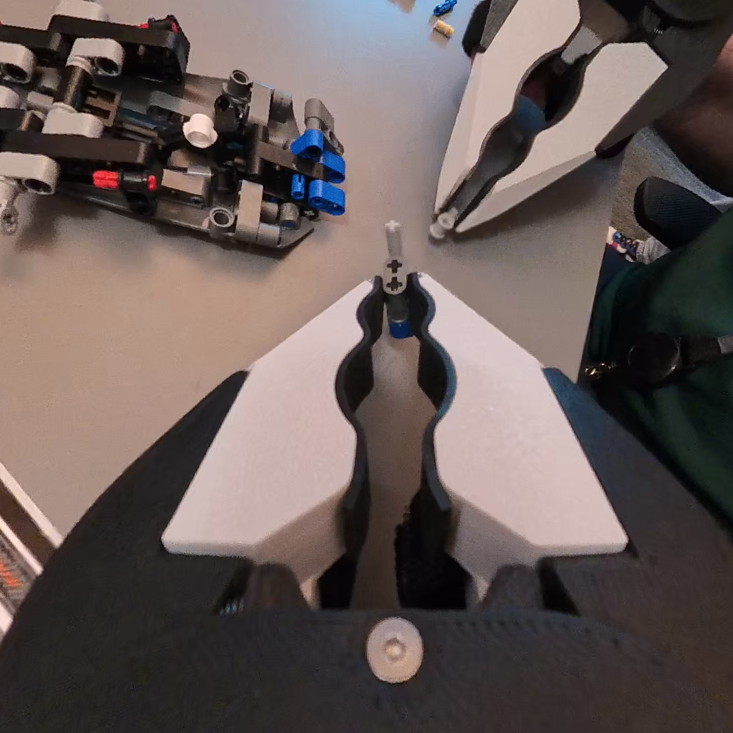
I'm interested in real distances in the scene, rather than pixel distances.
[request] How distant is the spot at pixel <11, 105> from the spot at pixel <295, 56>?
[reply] About 0.124 metres.
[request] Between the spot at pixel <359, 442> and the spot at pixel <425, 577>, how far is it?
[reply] About 0.097 metres.
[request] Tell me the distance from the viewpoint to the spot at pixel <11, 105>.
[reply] About 0.136 metres.
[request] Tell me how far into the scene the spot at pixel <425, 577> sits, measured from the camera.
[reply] About 0.157 metres.
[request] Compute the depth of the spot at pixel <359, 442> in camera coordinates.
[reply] About 0.080 metres.
